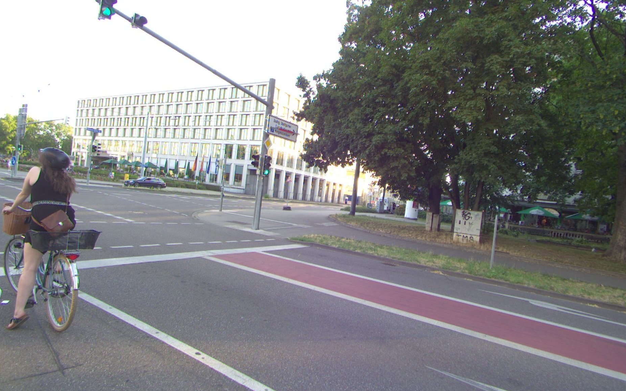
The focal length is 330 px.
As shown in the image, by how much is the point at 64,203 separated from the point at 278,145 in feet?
231

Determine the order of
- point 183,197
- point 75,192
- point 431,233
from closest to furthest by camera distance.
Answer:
1. point 75,192
2. point 431,233
3. point 183,197

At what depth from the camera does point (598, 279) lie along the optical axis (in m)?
11.0

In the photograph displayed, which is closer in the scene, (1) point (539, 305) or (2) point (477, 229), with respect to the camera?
(1) point (539, 305)

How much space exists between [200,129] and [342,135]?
2744 inches

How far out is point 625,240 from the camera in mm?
14048

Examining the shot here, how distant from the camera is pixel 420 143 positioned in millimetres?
15554

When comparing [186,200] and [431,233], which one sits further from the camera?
[186,200]

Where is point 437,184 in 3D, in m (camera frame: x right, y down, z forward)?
(6.71, -0.58, 18.01)

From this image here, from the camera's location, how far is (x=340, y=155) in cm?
1707

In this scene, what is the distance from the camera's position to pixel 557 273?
11.4 metres

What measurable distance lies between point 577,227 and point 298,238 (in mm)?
43944

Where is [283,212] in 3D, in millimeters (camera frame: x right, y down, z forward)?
(-2384, 1311, 27415)

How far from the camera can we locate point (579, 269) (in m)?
12.5

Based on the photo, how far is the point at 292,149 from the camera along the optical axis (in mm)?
77591

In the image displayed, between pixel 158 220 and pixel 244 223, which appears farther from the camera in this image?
pixel 244 223

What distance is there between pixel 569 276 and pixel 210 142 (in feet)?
245

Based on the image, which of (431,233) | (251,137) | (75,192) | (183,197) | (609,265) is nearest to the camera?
(75,192)

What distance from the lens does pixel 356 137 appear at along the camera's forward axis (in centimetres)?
1496

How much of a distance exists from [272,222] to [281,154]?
5733 cm

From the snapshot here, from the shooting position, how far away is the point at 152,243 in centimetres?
843

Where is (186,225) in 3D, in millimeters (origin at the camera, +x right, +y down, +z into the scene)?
(-5060, 1166, 13403)

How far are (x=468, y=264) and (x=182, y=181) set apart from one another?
210 ft
